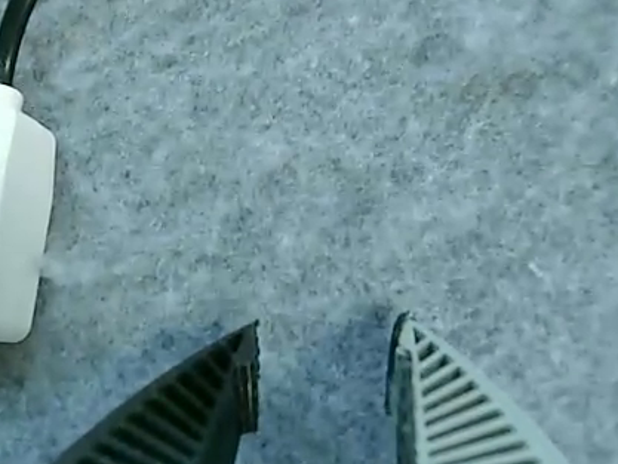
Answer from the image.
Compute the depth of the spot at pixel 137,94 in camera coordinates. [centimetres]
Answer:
Approximately 19.2 cm.
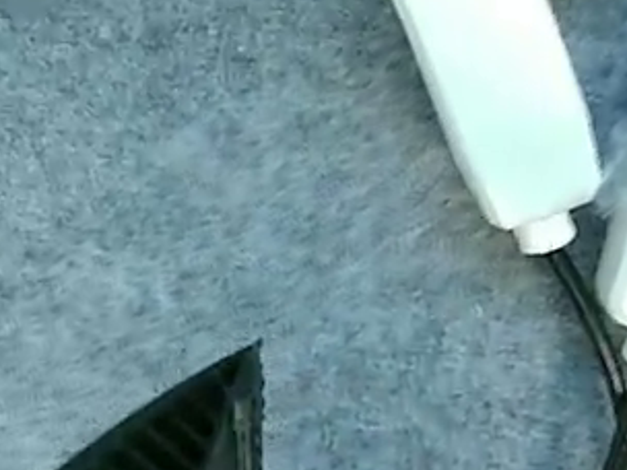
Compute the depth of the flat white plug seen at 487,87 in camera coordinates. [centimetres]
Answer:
Approximately 15.4 cm.
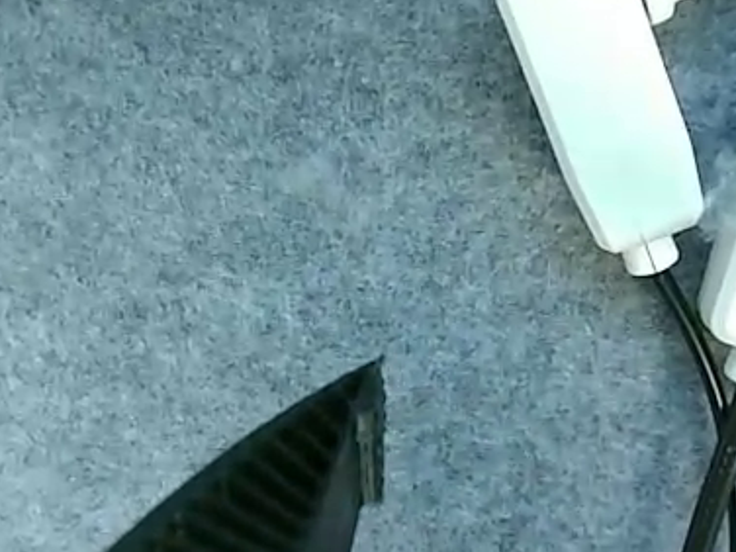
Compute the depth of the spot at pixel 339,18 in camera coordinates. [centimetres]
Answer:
Approximately 19.0 cm.
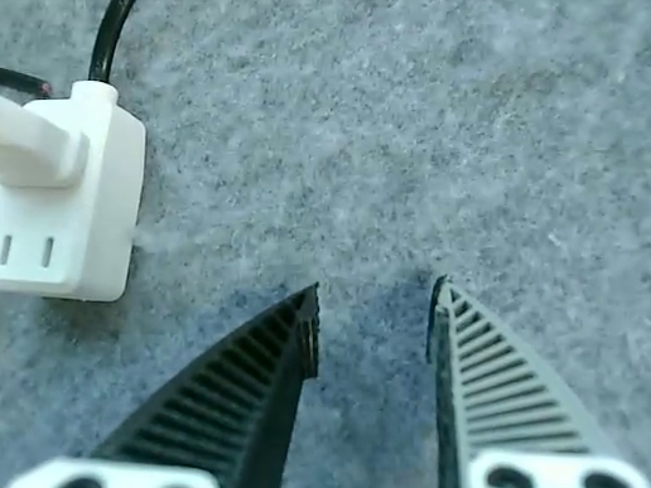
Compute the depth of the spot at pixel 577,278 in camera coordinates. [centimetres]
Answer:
Approximately 14.5 cm.
